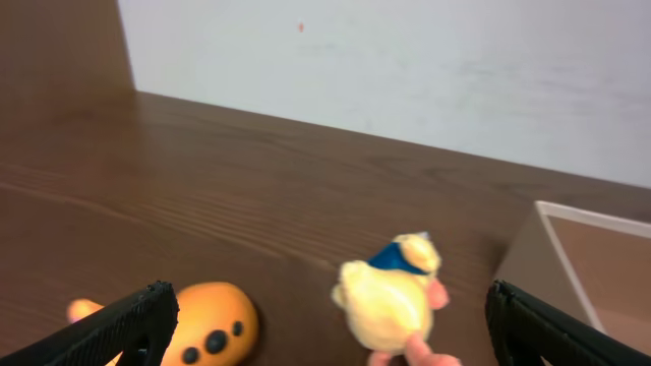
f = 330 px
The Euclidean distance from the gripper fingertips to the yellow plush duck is 153mm.
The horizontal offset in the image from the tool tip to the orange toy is 65mm left.
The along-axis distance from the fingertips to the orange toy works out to 64mm.
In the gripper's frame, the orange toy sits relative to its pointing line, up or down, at 94mm down.
